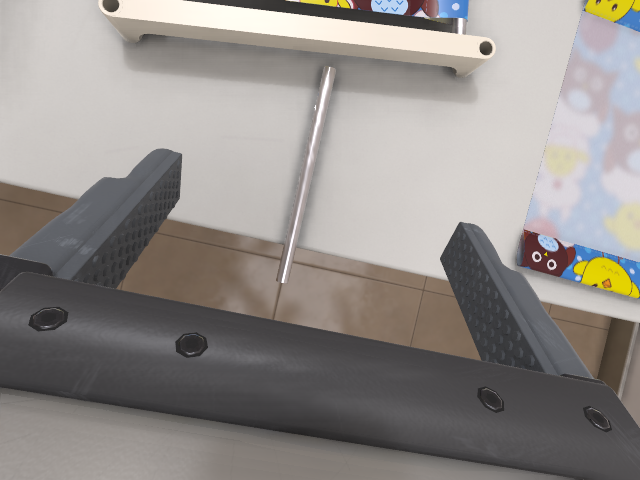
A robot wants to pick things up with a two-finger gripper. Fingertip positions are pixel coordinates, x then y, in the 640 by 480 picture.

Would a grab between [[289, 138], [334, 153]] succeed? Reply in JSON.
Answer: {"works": true}

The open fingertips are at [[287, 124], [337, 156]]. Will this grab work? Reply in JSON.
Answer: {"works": true}

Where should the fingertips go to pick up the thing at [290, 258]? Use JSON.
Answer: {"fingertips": [[283, 171], [325, 181]]}

